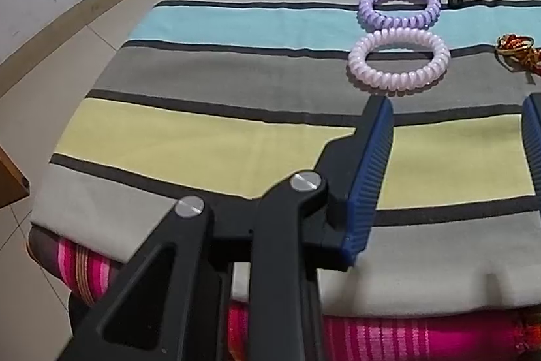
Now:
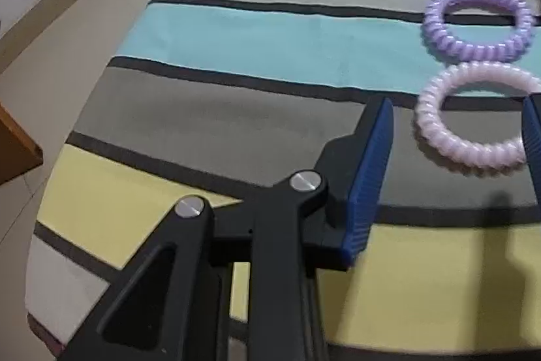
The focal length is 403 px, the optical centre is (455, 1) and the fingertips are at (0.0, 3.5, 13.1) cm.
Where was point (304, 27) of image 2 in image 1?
[272, 16]
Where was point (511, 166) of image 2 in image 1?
[412, 88]
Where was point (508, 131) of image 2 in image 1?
[412, 67]
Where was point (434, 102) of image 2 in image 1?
[361, 52]
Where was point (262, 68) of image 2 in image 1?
[240, 40]
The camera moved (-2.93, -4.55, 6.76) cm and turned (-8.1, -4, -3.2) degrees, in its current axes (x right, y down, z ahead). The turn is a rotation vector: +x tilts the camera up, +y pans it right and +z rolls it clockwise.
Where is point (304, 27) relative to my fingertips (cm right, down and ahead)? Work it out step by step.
Same point in image 1: (272, 16)
Lens distortion: large, but it has little effect on this depth
Without the rotation = (272, 16) rotated by (8.1, 4, 3.2) degrees = (305, -50)
Disparity in y = -50 − 27 = -77 px
Pixels from centre = -50 − 1 = -51 px
Depth = (focal length × move down − pixels from centre × move ahead) / disparity = (403 × (-4.55) − (-51) × 6.76) / (-77) = (-1833.65 − (-344.76)) / (-77) = -1488.89 / (-77) = 19.3 cm
Right of the camera ≈ -7.6 cm
Down from the camera ≈ 1.3 cm
Offset = (right, down, depth) − fingertips = (-7.6, 1.3, 19.3) − (0.0, 3.5, 13.1) = (-7.6, -2.2, 6.2) cm
Is that point where the fingertips would close? no
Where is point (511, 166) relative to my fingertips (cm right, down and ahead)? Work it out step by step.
Same point in image 1: (412, 88)
Lens distortion: large, but it has little effect on this depth
Without the rotation = (412, 88) rotated by (8.1, 4, 3.2) degrees = (438, 28)
Disparity in y = 28 − 166 = -138 px
Pixels from centre = 28 − 1 = 27 px
Depth = (focal length × move down − pixels from centre × move ahead) / disparity = (403 × (-4.55) − 27 × 6.76) / (-138) = (-1833.65 − 182.52) / (-138) = -2016.17 / (-138) = 14.6 cm
Right of the camera ≈ 2.2 cm
Down from the camera ≈ 6.4 cm
Offset = (right, down, depth) − fingertips = (2.2, 6.4, 14.6) − (0.0, 3.5, 13.1) = (2.2, 2.9, 1.5) cm
Is that point where the fingertips would close? no
